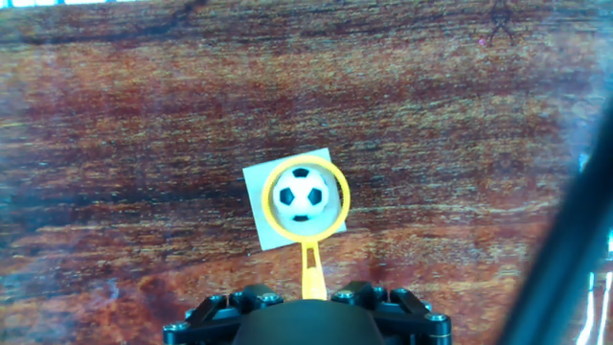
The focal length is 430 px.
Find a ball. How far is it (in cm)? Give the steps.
Pixel: (301, 192)
Endpoints: (273, 194), (329, 194)
Span in the image = 329 − 273 = 56 px
Real span ≈ 3.4 cm
Depth = focal length × real span ÷ span in the image = 430 × 3.4 ÷ 56 = 26.1 cm
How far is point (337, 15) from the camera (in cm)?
34.3
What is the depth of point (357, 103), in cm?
35.0
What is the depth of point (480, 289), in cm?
36.3
